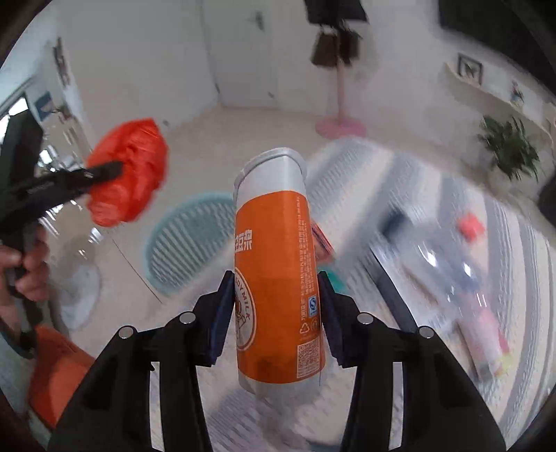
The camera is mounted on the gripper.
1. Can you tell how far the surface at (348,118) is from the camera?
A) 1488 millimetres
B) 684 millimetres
A) 1488 millimetres
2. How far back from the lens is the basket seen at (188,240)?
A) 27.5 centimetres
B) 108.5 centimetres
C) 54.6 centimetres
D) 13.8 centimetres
C) 54.6 centimetres
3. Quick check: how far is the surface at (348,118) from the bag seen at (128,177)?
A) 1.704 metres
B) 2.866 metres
A) 1.704 metres
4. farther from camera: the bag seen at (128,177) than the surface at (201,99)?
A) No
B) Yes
A) No
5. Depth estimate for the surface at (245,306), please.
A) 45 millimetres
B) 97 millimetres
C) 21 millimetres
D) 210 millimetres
B) 97 millimetres
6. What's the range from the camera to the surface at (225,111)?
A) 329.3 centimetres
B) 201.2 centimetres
B) 201.2 centimetres
